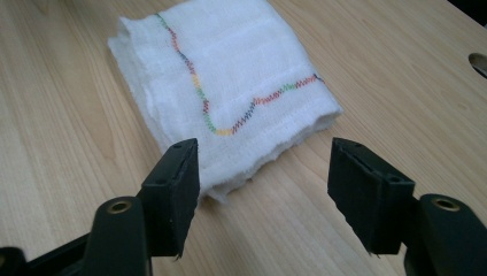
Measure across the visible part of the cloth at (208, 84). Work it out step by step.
Physical size ~ 12.6 cm
Edges: (147, 124), (292, 32)
Size in pixels = sqrt((292 - 147)**2 + (124 - 32)**2) = 172 px
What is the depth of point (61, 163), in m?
0.143
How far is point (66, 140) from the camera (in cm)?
15.0
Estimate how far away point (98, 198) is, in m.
0.138
